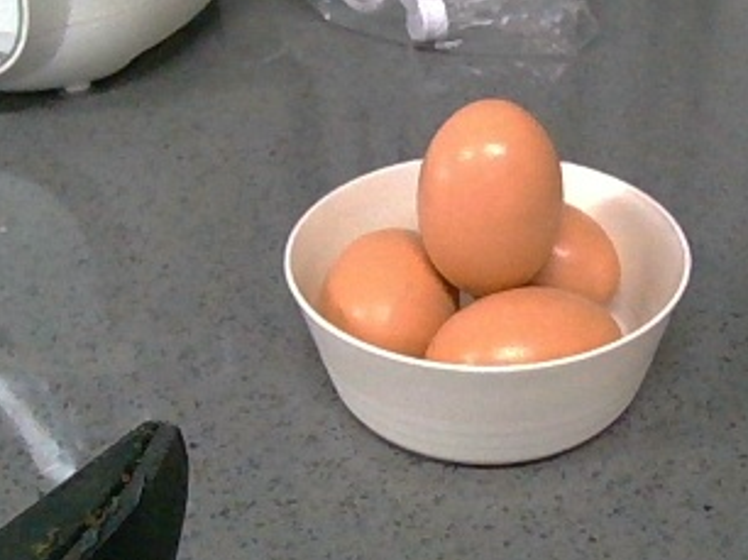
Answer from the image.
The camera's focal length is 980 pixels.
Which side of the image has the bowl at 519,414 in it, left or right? right
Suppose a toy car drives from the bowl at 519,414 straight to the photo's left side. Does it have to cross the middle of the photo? yes
